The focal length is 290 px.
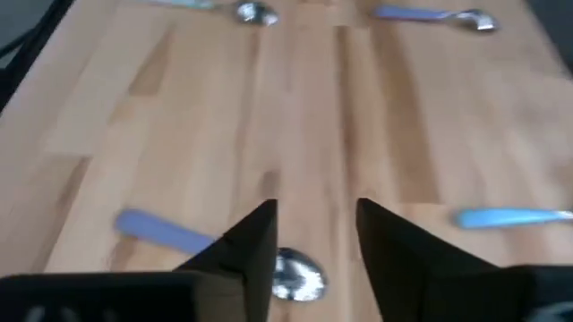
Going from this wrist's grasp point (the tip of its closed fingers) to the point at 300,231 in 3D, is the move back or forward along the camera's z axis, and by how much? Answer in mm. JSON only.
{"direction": "forward", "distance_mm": 121}

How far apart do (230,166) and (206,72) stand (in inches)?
4.55

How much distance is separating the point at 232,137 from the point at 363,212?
19.5 centimetres

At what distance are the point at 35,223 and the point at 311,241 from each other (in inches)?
8.31

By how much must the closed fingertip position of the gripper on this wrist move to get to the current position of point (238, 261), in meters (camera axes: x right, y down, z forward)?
(-0.022, 0.003, -0.048)

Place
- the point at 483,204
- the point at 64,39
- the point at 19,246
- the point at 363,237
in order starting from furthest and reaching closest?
the point at 64,39, the point at 483,204, the point at 19,246, the point at 363,237

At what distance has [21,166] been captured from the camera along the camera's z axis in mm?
239

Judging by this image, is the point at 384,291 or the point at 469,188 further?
the point at 469,188

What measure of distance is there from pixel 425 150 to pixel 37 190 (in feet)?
1.11

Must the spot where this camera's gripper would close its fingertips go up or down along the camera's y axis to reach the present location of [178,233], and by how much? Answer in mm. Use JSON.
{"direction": "down", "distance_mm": 37}

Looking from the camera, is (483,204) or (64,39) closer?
(483,204)

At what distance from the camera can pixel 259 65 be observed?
1.030 ft

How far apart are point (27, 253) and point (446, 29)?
48.2cm

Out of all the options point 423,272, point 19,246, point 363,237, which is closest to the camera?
point 423,272

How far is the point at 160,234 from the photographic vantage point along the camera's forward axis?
22.0cm

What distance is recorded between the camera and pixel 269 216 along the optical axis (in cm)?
8.6

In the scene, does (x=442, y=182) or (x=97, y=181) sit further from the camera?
(x=442, y=182)

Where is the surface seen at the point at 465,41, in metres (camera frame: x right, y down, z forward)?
(0.215, -0.149, 0.358)

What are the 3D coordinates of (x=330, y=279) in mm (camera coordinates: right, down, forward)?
(29, 88, 215)

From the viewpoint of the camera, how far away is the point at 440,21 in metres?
0.37

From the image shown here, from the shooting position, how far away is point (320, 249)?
0.23 m

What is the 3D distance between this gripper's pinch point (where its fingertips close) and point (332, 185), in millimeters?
145

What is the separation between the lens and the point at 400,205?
0.811 ft

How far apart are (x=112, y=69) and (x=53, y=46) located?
0.244 feet

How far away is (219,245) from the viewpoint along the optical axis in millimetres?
68

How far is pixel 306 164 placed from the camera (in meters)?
0.26

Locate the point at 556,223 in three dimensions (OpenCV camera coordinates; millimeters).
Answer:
(229, 54, 249)
